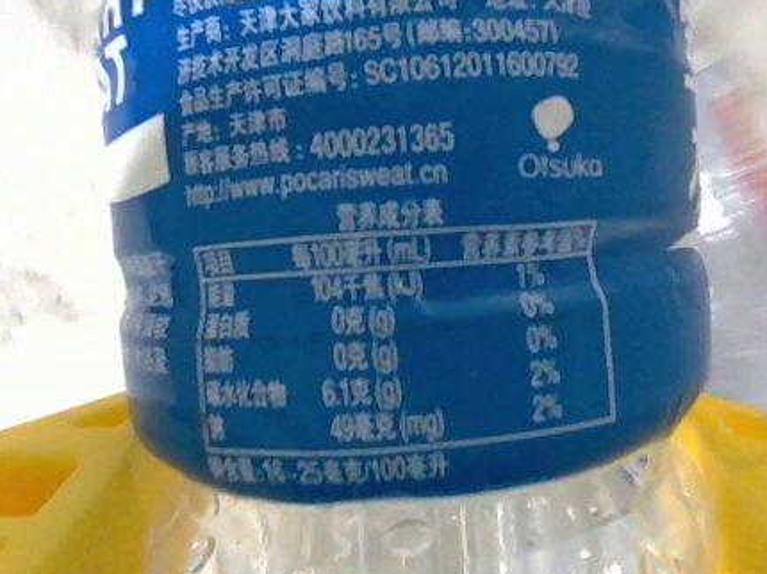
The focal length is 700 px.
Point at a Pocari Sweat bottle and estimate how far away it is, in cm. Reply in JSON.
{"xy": [396, 77], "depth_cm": 6.0}
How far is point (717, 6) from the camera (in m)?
0.257
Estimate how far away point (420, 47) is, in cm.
6.1
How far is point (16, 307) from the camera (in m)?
0.196
